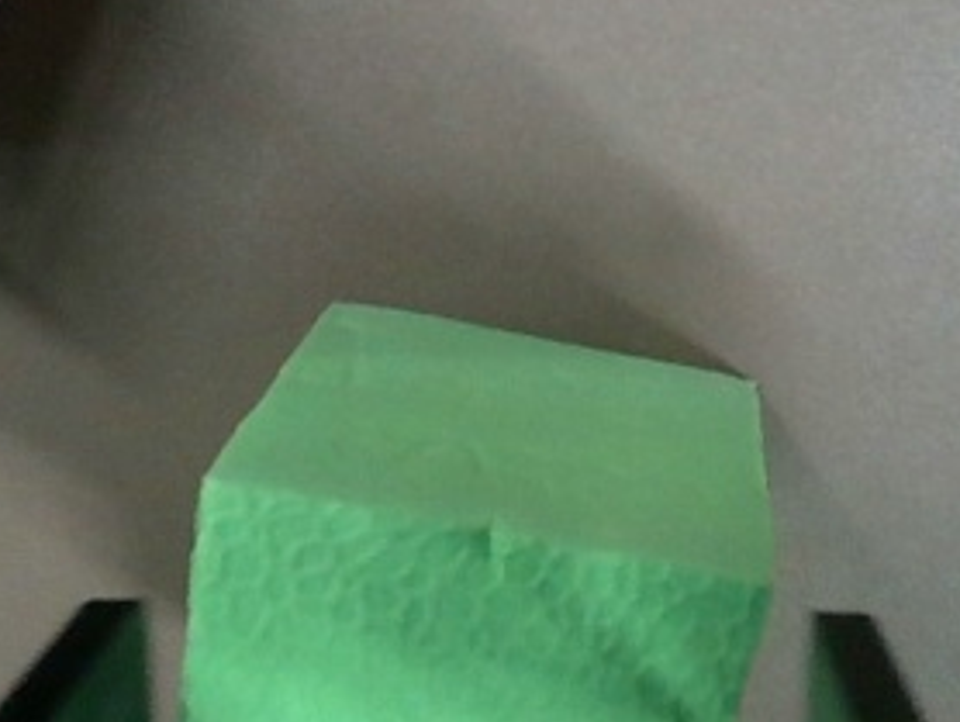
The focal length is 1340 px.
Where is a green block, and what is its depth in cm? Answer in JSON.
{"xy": [488, 554], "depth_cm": 13.0}
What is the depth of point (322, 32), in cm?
18.2
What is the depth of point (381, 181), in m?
0.186
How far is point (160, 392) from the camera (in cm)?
19.5
